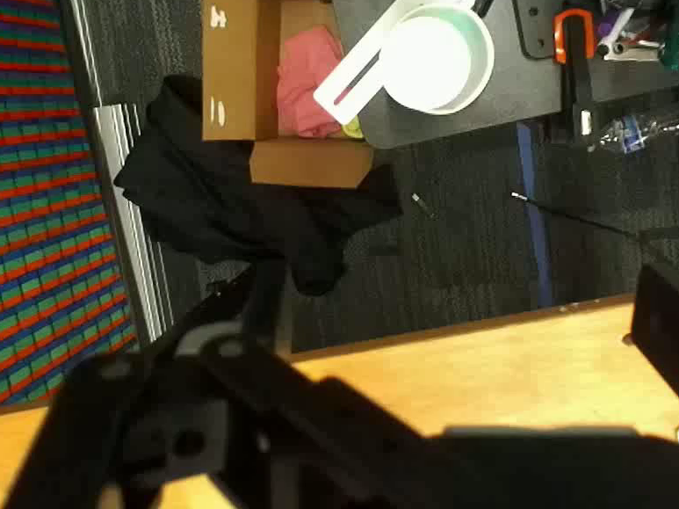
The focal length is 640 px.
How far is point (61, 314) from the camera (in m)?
1.152
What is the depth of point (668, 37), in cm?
43.5
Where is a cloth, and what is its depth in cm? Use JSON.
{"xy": [225, 217], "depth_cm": 133.8}
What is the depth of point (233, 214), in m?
1.336
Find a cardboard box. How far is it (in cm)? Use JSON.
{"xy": [256, 13], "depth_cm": 117.7}
